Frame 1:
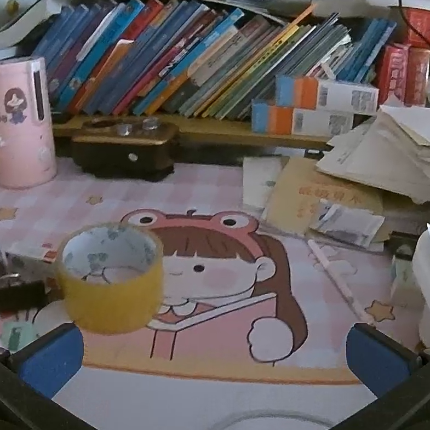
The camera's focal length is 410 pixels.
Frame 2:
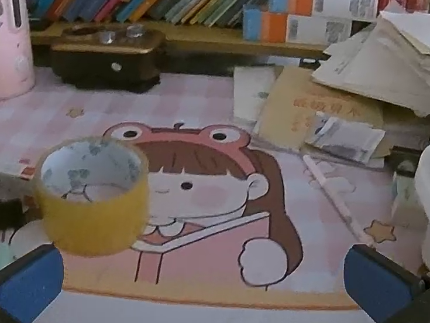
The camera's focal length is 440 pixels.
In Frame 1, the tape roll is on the left.
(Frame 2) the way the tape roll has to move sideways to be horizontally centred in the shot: right.
